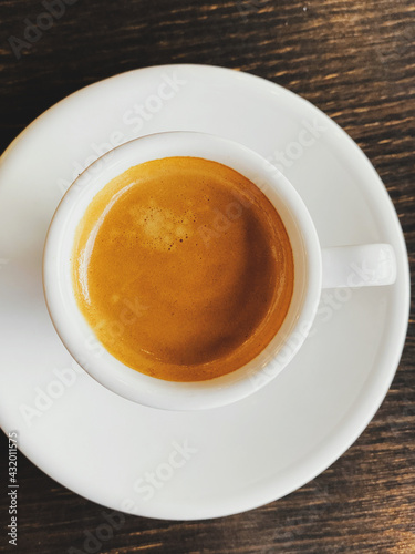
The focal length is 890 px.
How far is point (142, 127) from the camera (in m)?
0.213
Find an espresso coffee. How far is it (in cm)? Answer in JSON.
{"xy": [183, 268], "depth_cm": 21.6}
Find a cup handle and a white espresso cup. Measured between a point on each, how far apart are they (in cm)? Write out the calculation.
Cup handle: at (359, 266), depth ≈ 19.0 cm
White espresso cup: at (302, 297), depth ≈ 19.6 cm
Difference in the image plane ≈ 1.3 cm
Depth difference = 19.6 − 19.0 = 0.6 cm
Distance = √(difference in the image plane² + depth difference²) = √(1.3² + 0.6²) = 1.4 cm
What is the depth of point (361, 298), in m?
0.218
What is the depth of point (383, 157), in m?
0.238
